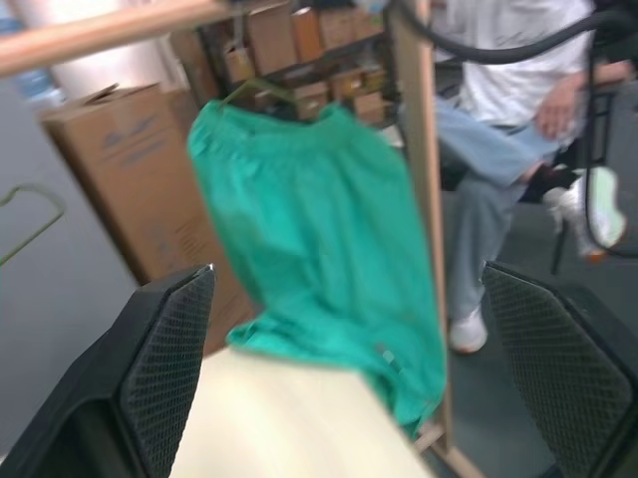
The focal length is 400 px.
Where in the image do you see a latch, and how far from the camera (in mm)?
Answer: I can't find the latch in this picture.
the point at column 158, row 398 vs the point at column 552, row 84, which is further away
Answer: The point at column 552, row 84
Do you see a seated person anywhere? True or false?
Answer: True
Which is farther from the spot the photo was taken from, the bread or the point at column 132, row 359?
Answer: I can't spot any bread.
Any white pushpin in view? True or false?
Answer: False
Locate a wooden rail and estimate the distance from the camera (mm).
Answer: column 101, row 30, 318 millimetres
